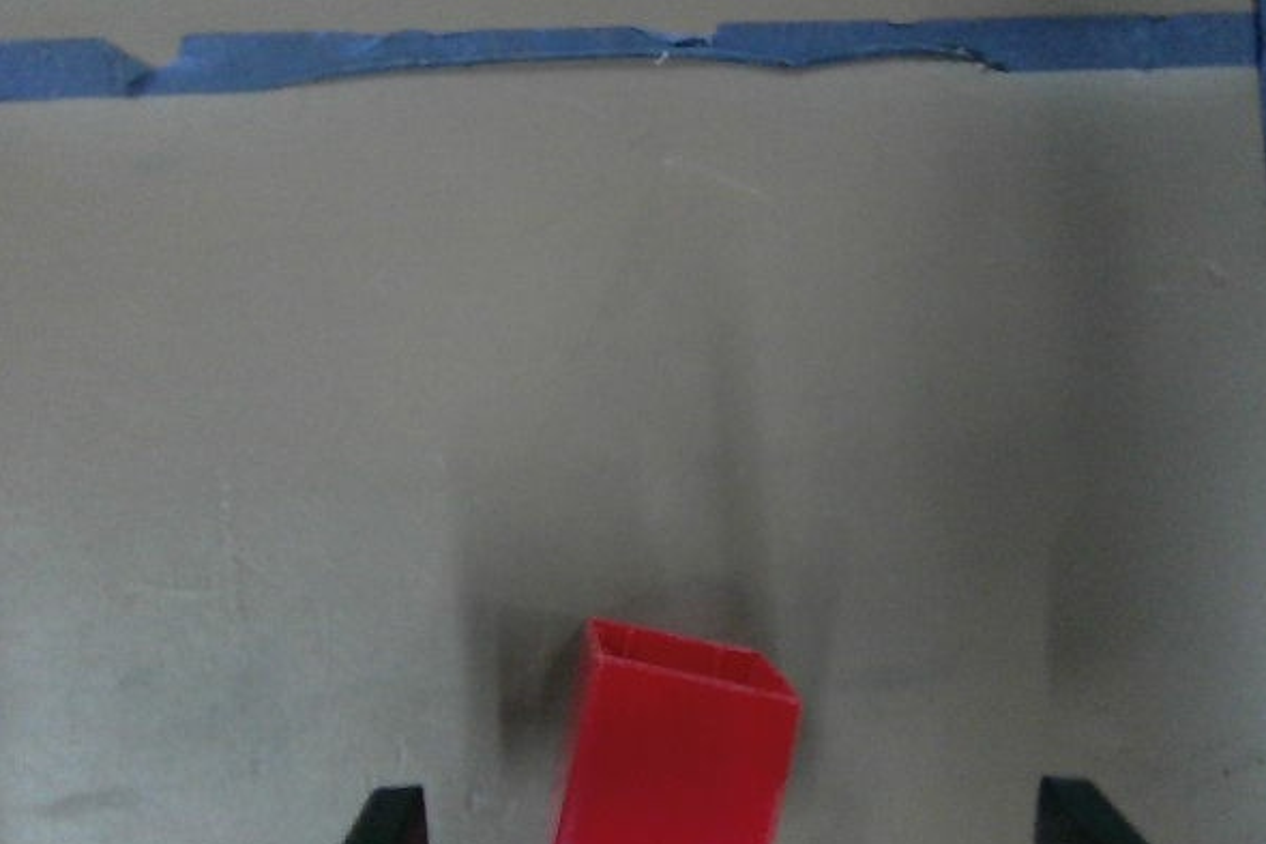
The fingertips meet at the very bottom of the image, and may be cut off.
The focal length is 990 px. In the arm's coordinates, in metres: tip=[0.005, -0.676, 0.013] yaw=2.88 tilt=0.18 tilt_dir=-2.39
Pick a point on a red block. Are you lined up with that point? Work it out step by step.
Red block: pixel (687, 722)
Where the gripper would land: (728, 811)
Gap right in the image ~ -0.008 m
Gap up in the image ~ 0.019 m
Image right, in the arm's axes = (cos(yaw), sin(yaw)) = (cos(2.88), sin(2.88)) = (-0.966, 0.259)
Image up, in the arm's axes = (-sin(yaw), cos(yaw)) = (-0.259, -0.966)
Move = gap right * image right + gap up * image up = -0.008 * (-0.966, 0.259) + 0.019 * (-0.259, -0.966) = (0.003, -0.020) m
Target = tip + move = (0.005, -0.676) + (0.003, -0.020) = (0.008, -0.696) m
Length of the move = sqrt(0.003**2 + (-0.020)**2) = 0.02022 m
Lined up (within 0.02 m)? 0.02022 >= 0.02, so no
